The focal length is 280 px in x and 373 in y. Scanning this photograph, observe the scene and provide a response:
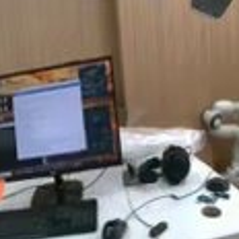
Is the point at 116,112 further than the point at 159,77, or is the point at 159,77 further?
the point at 159,77

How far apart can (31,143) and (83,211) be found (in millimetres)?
287

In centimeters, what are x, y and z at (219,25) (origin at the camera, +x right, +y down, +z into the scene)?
(92.3, -66.2, 272.4)

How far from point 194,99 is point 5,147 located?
2041 millimetres

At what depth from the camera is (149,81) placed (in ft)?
8.558

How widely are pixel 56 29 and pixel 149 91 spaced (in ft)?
3.170

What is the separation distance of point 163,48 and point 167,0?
0.321 metres

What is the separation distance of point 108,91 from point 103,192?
0.968 feet

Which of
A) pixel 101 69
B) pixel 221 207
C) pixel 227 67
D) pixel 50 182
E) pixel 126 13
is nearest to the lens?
pixel 221 207

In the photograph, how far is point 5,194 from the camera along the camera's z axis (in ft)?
3.839

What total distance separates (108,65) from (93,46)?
1.654 meters

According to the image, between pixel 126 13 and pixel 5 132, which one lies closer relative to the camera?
pixel 5 132

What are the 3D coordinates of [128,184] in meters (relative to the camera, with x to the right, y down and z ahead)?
(0.034, 0.193, 1.151)

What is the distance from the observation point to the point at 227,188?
3.420 feet

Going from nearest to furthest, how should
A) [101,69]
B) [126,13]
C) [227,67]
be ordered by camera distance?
1. [101,69]
2. [126,13]
3. [227,67]

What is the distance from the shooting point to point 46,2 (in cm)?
253.9

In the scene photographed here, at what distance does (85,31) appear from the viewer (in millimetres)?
2643

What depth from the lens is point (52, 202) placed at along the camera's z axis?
1.053 m

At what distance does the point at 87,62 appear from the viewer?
1075 millimetres

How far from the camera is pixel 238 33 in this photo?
2787mm

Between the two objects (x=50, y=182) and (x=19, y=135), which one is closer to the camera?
(x=19, y=135)

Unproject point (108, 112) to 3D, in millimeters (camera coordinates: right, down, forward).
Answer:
(-45, -21, 1083)

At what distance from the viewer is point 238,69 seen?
2.836m
